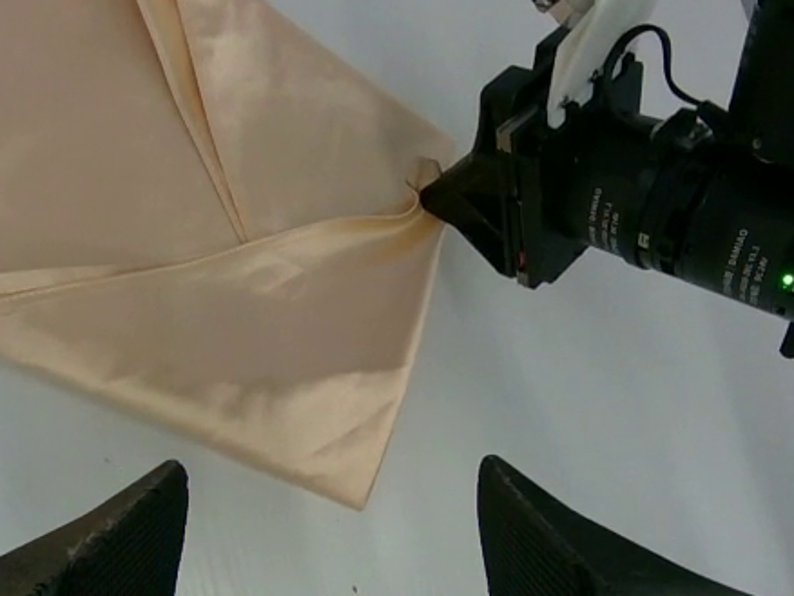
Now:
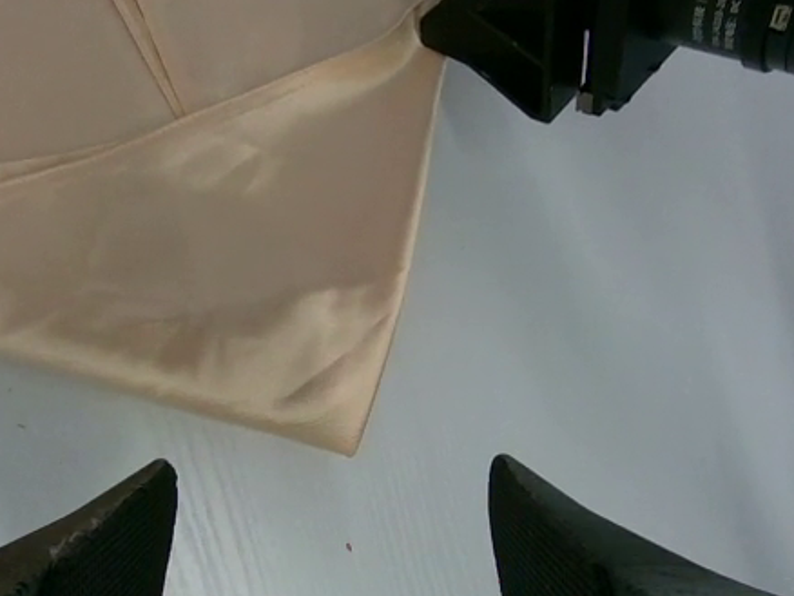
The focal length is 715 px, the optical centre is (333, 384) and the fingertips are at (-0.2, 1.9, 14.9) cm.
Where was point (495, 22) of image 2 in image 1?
[472, 201]
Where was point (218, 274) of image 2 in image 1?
[267, 354]
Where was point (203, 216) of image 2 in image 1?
[259, 312]
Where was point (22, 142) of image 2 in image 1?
[132, 250]
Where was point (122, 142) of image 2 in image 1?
[202, 256]
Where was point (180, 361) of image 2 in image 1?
[233, 415]
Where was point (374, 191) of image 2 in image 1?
[388, 307]
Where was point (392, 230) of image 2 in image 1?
[401, 335]
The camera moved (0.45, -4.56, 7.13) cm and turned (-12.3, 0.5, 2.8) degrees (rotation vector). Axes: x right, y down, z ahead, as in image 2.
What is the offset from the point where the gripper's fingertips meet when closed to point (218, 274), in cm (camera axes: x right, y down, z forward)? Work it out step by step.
In image 1: (267, 354)
Lens distortion: small
With the camera's turn undone = (267, 354) rotated by (12.3, -0.5, -2.8) degrees = (253, 200)
Shift in y = 200 - 274 = -74 px
Pixels from centre = 200 - 384 = -184 px
Depth = (focal length * move down - pixels from centre * move ahead) / shift = (715 * (-4.56) - (-184) * 7.13) / (-74) = (-3260.4 - (-1311.92)) / (-74) = -1948.48 / (-74) = 26.3 cm
Right of the camera = (x - centre x) * depth / focal length = (218 - 333) * 26.3 / 715 = -4.2 cm
Down from the camera = (y - centre y) * depth / focal length = (274 - 384) * 26.3 / 715 = -4.0 cm
Offset = (right, down, depth) - fingertips = (-4.2, -4.0, 26.3) - (-0.2, 1.9, 14.9) = (-4.0, -5.9, 11.4) cm
If I closed now, would that point be between the fingertips? no
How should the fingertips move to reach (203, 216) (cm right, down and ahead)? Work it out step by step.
In image 1: (259, 312)
Lens distortion: small
With the camera's turn undone = (259, 312) rotated by (12.3, -0.5, -2.8) degrees = (242, 155)
Shift in y = 155 - 216 = -61 px
Pixels from centre = 155 - 384 = -229 px
Depth = (focal length * move down - pixels from centre * move ahead) / shift = (715 * (-4.56) - (-229) * 7.13) / (-61) = (-3260.4 - (-1632.77)) / (-61) = -1627.63 / (-61) = 26.7 cm
Right of the camera = (x - centre x) * depth / focal length = (203 - 333) * 26.7 / 715 = -4.9 cm
Down from the camera = (y - centre y) * depth / focal length = (216 - 384) * 26.7 / 715 = -6.3 cm
Offset = (right, down, depth) - fingertips = (-4.9, -6.3, 26.7) - (-0.2, 1.9, 14.9) = (-4.7, -8.2, 11.8) cm
If I closed now, would that point be between the fingertips? no
